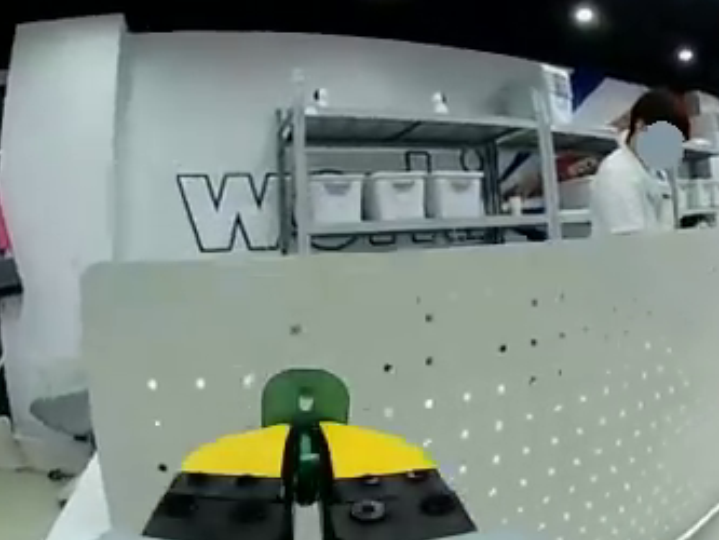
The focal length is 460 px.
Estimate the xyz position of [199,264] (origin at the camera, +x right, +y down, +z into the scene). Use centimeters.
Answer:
(-8.1, -0.2, 22.4)

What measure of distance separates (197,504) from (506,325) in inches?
9.44

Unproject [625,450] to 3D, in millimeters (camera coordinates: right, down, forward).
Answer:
(229, 159, 321)

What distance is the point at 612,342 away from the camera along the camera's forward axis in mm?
308

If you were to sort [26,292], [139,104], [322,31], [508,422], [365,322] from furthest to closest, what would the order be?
[322,31], [139,104], [26,292], [508,422], [365,322]

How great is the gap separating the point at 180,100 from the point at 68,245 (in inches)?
43.58

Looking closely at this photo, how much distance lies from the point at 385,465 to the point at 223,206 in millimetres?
2631

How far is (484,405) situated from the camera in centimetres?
27.5

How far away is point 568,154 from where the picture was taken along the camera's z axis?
3.129 m

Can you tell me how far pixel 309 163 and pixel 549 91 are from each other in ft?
5.390

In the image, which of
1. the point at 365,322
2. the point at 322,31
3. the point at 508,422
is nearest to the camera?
the point at 365,322

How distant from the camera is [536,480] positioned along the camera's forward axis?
29.2 cm

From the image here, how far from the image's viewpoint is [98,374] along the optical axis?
0.210 meters

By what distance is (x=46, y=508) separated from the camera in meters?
1.486

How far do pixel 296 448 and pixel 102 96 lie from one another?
257.7 cm

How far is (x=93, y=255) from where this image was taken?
2.089m

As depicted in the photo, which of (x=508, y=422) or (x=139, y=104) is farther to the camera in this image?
(x=139, y=104)

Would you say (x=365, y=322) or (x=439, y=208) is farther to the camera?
(x=439, y=208)

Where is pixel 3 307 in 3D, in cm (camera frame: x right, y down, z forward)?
(-188.8, 27.3, 190.9)

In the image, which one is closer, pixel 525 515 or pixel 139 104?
pixel 525 515

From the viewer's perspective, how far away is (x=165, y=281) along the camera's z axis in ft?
0.719

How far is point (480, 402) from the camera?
274 millimetres

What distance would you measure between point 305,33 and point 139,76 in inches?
44.68
